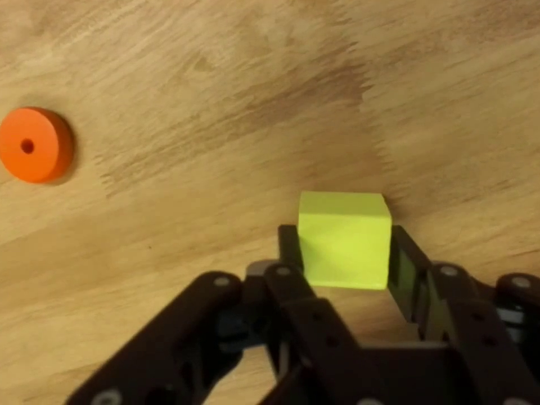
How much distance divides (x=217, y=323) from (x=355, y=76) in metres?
0.118

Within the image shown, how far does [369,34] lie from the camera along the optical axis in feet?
0.559

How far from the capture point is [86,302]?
0.215 meters

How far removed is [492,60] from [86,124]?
182 mm

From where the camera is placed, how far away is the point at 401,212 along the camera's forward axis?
177 millimetres

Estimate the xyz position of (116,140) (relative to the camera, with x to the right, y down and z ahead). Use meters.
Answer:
(-0.074, -0.030, 0.199)

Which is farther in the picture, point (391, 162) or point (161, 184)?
point (161, 184)

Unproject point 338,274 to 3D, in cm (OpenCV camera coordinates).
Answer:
(2.6, 2.8, 15.7)

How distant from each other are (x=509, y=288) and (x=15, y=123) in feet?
0.708

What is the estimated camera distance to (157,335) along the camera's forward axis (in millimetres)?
95

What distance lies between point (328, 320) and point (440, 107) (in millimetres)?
113

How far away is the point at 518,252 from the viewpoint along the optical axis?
0.556ft

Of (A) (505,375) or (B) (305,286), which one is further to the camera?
(B) (305,286)

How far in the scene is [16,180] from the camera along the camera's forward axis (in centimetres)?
21.4

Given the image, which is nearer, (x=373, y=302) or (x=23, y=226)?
(x=373, y=302)

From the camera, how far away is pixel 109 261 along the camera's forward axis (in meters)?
0.209

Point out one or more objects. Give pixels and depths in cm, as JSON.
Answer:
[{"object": "orange block", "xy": [33, 144], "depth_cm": 20.2}]

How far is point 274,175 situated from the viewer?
0.610 feet
